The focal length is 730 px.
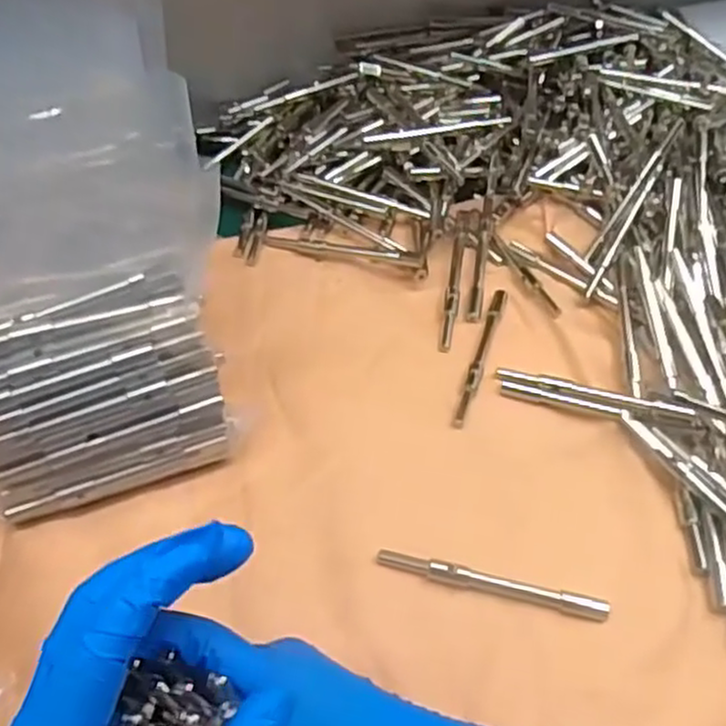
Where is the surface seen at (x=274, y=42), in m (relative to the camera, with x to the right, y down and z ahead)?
(-0.071, -0.259, 0.588)

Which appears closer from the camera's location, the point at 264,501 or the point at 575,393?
the point at 264,501

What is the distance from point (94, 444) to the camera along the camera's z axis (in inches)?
14.02

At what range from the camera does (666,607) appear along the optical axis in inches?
14.01

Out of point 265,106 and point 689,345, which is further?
point 265,106

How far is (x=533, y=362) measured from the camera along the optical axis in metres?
0.449

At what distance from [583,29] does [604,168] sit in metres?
0.163

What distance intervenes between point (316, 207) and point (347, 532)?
251 mm

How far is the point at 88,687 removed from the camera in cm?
19.3

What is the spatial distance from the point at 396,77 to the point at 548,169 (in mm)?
141

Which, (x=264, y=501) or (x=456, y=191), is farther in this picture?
(x=456, y=191)

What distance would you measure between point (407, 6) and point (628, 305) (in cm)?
36.8

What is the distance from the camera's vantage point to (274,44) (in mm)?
588

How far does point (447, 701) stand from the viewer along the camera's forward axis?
0.324 meters

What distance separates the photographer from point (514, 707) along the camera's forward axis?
32.4 centimetres

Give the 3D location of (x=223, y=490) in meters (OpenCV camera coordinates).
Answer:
(-0.074, 0.068, 0.387)

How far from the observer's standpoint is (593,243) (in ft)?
1.629

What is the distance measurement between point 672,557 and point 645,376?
0.373 ft

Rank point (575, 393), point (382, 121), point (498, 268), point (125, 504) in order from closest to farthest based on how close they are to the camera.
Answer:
point (125, 504) < point (575, 393) < point (498, 268) < point (382, 121)

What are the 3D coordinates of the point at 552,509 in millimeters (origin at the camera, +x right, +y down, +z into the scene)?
(101, 78, 387)

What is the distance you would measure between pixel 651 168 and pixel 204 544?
1.328ft

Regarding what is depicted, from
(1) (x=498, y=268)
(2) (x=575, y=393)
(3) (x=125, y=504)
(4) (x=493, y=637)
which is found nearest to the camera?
(4) (x=493, y=637)

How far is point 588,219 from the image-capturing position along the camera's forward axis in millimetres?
515
